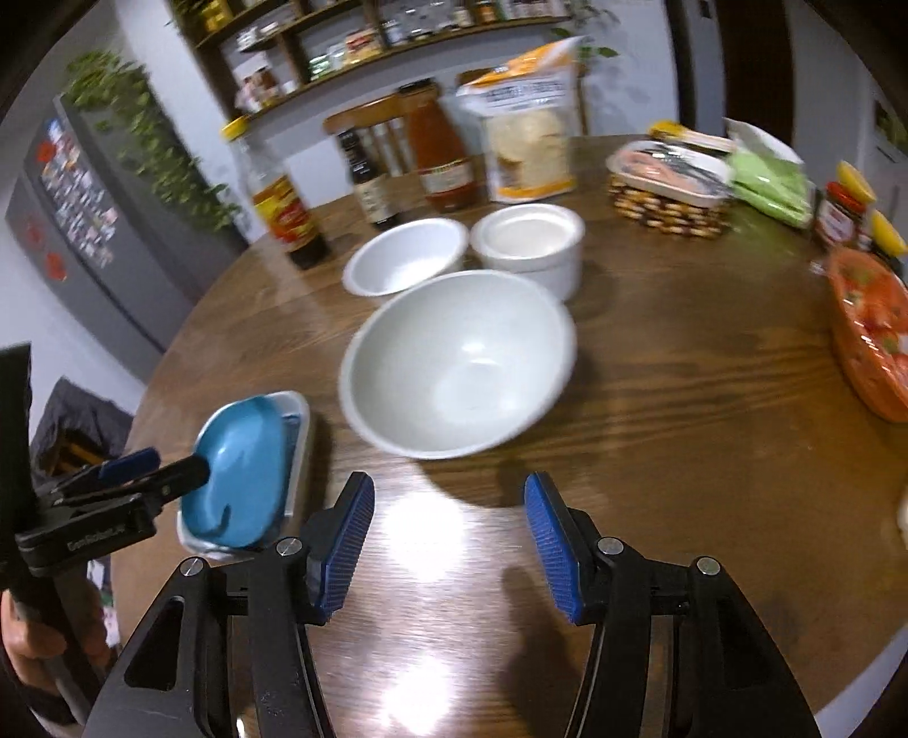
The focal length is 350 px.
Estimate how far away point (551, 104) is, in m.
0.296
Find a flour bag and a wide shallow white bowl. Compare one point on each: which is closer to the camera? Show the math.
Flour bag: at (525, 103), depth ≈ 29.9 cm
Wide shallow white bowl: at (468, 357), depth ≈ 26.0 cm
Comparison: 26.0 < 29.9
Answer: wide shallow white bowl
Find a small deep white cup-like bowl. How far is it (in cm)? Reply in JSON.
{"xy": [534, 242], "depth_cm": 28.5}
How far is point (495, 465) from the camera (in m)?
0.218
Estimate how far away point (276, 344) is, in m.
0.371
